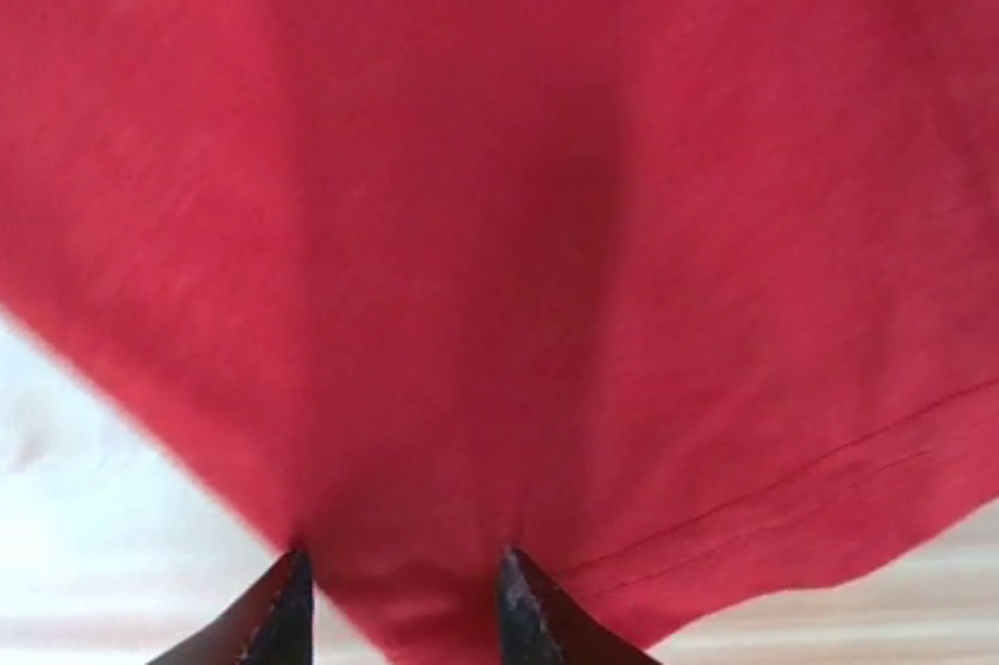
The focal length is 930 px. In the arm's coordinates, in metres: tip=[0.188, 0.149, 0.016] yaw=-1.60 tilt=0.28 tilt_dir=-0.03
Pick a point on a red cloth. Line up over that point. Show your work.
Red cloth: at (676, 238)
Going straight down, the gripper lands at: (405, 561)
Error right in the picture ≈ 0.036 m
Error up in the picture ≈ 0.055 m
Picture right, in the arm's axes = (cos(yaw), sin(yaw)) = (cos(-1.60), sin(-1.60)) = (-0.029, -1.000)
Picture up, in the arm's axes = (-sin(yaw), cos(yaw)) = (1.000, -0.029)
Move = error right · picture right + error up · picture up = 0.036 · (-0.029, -1.000) + 0.055 · (1.000, -0.029) = (0.054, -0.038) m
Target = tip + move = (0.188, 0.149) + (0.054, -0.038) = (0.242, 0.111) m
Length of the move = √(0.054² + (-0.038)²) = 0.066 m
Lined up before the move (within 0.02 m)? 0.066 ≥ 0.02, so no
